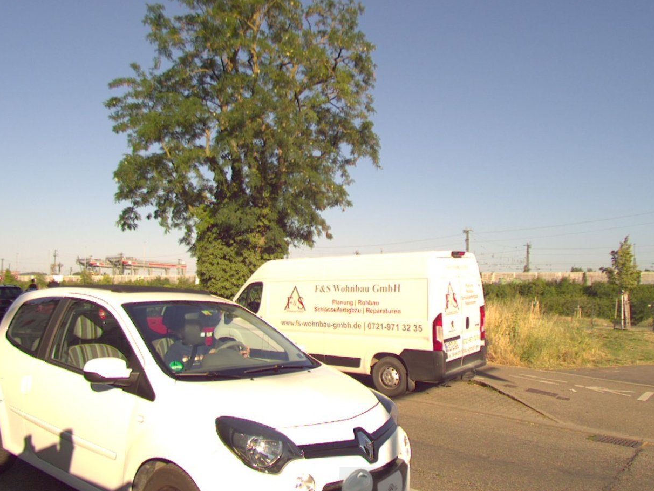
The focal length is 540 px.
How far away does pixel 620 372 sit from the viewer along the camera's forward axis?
12378mm

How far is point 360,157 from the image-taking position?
1036 inches

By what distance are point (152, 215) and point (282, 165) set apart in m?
6.98

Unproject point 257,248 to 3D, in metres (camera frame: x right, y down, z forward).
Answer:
(-2.88, 0.12, 22.07)

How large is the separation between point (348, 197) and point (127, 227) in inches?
365

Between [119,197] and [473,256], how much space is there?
1628 cm

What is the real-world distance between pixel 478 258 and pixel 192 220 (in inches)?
628

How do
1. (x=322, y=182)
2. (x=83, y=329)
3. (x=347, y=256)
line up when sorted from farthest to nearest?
(x=322, y=182) → (x=347, y=256) → (x=83, y=329)

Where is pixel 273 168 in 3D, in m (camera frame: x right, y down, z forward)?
(-2.21, -3.03, 21.94)

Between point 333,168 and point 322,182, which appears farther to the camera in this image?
point 333,168

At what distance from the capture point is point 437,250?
9.54 m

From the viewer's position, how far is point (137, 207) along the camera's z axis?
21890 mm

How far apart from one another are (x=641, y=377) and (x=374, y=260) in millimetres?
6451

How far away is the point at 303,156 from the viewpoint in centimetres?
2049

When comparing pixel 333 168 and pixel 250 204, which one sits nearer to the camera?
pixel 250 204

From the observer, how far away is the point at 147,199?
70.4 feet

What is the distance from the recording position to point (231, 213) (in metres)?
22.1

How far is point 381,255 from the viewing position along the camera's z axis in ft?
31.4

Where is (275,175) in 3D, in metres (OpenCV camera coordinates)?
(-1.99, -2.61, 20.52)

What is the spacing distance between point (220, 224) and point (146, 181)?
3.49 metres

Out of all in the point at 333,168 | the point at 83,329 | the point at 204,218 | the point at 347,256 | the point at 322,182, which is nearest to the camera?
the point at 83,329

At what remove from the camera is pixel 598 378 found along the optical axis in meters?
11.3

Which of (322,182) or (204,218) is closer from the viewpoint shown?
(322,182)
